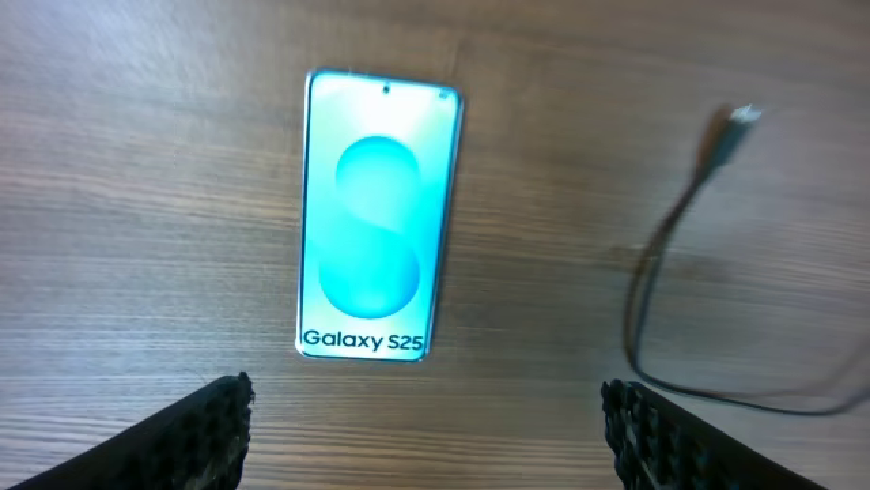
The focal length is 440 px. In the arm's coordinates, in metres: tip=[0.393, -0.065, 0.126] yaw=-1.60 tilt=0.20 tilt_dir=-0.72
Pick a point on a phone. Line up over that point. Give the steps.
Phone: at (378, 218)
Going straight down, the gripper lands at: (401, 235)
Offset right in the image: about -0.011 m
Offset up in the image: about 0.009 m
Image right, in the arm's axes = (cos(yaw), sin(yaw)) = (cos(-1.60), sin(-1.60)) = (-0.029, -1.000)
Image up, in the arm's axes = (-sin(yaw), cos(yaw)) = (1.000, -0.029)
Move = offset right * image right + offset up * image up = -0.011 * (-0.029, -1.000) + 0.009 * (1.000, -0.029) = (0.009, 0.011) m
New position = tip + move = (0.393, -0.065) + (0.009, 0.011) = (0.402, -0.054) m
Length of the move = sqrt(0.009^2 + 0.011^2) = 0.014 m
Lined up already (within 0.02 m)? 0.014 < 0.02, so yes
